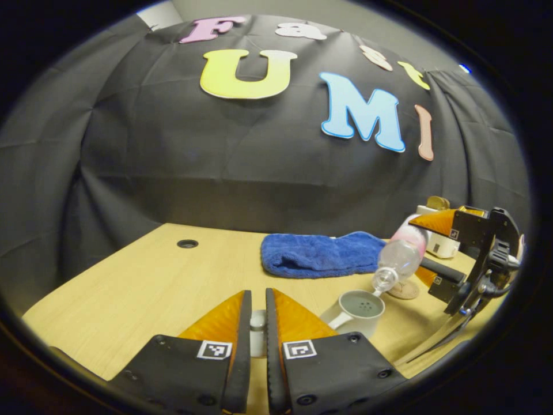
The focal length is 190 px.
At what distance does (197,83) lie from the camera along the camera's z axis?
1.466 ft

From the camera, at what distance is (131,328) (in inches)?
5.12

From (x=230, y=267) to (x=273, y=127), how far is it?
0.482 meters

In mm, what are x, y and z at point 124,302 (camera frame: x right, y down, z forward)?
(-230, 167, 173)

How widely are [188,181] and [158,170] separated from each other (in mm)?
114

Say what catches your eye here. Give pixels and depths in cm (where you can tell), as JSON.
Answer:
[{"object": "open white ceramic teapot", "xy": [355, 311]}, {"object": "small white lid", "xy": [257, 331], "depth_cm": 8.7}]

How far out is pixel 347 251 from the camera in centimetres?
44.0

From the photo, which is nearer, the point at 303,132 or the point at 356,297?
the point at 356,297

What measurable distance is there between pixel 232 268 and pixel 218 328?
1.004ft

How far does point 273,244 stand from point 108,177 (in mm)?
609

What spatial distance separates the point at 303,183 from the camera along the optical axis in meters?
0.590

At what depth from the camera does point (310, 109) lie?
54.1 cm

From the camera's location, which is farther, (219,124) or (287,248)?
(219,124)

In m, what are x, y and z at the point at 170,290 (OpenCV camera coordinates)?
(-0.178, 0.160, 0.246)

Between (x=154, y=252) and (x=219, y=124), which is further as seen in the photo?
(x=219, y=124)

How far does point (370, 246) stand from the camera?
1.565ft

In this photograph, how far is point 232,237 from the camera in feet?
1.801

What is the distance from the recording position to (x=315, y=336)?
0.072 m
